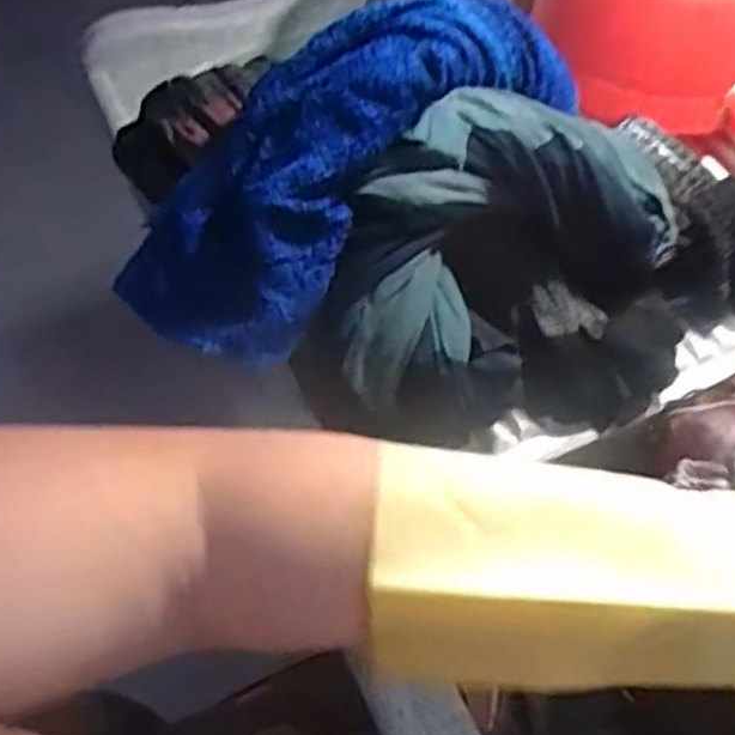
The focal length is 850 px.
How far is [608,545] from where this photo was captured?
283 millimetres

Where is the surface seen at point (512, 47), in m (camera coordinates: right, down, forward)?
(0.074, -0.161, 0.427)

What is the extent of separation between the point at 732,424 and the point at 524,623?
0.755ft

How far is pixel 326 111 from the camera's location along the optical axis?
0.364 meters

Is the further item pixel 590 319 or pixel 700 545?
pixel 590 319

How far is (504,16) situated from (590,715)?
33.6 cm

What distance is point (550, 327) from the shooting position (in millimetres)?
449

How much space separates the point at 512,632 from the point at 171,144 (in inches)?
11.37

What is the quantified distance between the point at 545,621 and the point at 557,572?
17 millimetres

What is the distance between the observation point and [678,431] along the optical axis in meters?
0.459

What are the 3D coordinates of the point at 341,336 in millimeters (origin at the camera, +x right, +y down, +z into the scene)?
(-12, -14, 403)

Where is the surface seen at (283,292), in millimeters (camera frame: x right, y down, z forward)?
(-35, -32, 367)

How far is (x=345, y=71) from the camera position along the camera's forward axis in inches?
14.37

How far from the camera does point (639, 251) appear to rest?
1.462 feet

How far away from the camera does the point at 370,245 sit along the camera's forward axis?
392 mm

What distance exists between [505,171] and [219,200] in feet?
0.442

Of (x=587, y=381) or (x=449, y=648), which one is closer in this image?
(x=449, y=648)

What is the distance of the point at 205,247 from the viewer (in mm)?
382

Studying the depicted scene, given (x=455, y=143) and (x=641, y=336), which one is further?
(x=641, y=336)

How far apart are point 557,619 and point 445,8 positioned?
10.73 inches

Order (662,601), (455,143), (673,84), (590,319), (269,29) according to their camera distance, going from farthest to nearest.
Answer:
(269,29)
(673,84)
(590,319)
(455,143)
(662,601)

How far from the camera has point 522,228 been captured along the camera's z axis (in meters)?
0.421

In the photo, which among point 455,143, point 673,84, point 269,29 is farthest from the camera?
point 269,29
